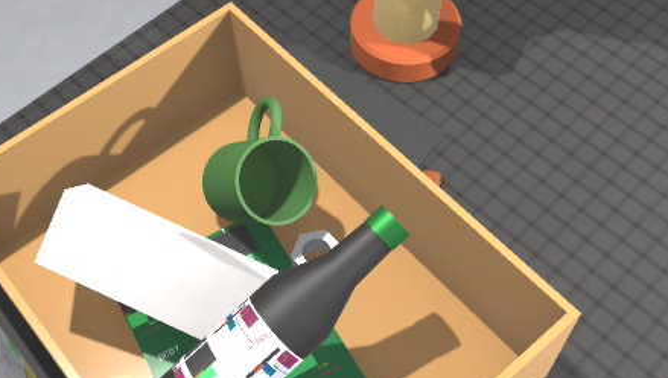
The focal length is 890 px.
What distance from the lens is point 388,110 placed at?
2.894 ft

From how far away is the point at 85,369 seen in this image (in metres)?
0.736

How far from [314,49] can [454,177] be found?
206mm

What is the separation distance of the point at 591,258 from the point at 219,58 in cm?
38.0

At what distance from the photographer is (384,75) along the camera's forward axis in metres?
0.897

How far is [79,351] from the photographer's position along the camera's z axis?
744mm

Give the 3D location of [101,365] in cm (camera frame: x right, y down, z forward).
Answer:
(-19.3, 14.6, 73.8)

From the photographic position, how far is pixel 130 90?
0.771m

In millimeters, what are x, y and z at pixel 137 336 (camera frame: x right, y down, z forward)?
(-163, 122, 742)

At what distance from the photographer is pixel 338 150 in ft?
2.578

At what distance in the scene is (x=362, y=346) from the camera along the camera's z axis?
2.456ft

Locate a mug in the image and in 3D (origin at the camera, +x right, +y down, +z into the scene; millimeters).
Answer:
(264, 174), at (-63, -13, 801)

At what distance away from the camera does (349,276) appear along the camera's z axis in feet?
2.092
